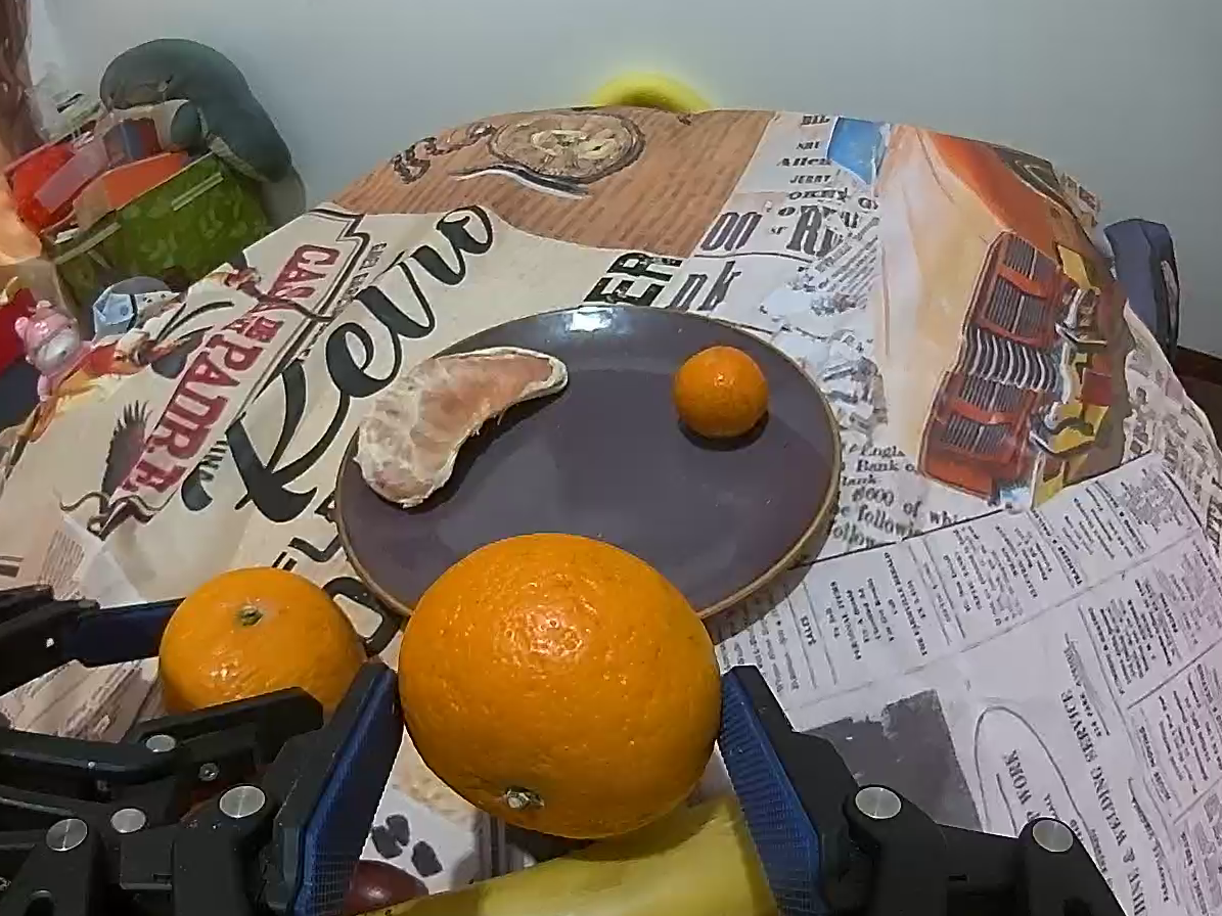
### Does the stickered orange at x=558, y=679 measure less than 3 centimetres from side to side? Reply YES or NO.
NO

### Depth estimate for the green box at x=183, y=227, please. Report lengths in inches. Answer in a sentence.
The estimated depth of the green box at x=183, y=227 from the camera is 45.8 inches.

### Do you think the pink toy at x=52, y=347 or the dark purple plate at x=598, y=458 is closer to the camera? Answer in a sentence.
Comparing the pink toy at x=52, y=347 and the dark purple plate at x=598, y=458, the smaller distance from the camera belongs to the dark purple plate.

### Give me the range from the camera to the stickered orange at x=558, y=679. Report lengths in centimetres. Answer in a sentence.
From the lens, the stickered orange at x=558, y=679 is about 9.9 centimetres away.

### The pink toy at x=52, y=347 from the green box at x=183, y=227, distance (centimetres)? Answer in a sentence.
distance from the pink toy at x=52, y=347 to the green box at x=183, y=227 is roughly 64.9 centimetres

